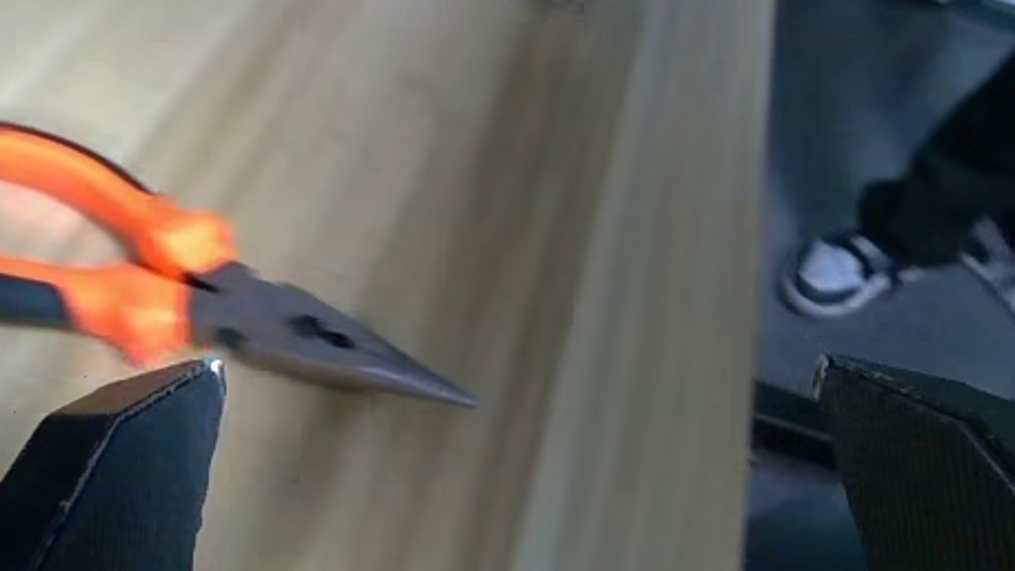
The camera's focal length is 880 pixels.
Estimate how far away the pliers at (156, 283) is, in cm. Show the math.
True span ≈ 4.0 cm
Edges: (135, 361), (178, 207)
Apparent span = √((178 − 135)² + (361 − 207)²) = 160 px
Distance from the camera = focal length × true span / apparent span = 880 × 4.0 / 160 = 22.0 cm
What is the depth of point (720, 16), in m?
0.362
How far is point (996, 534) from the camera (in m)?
0.071
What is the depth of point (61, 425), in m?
0.078
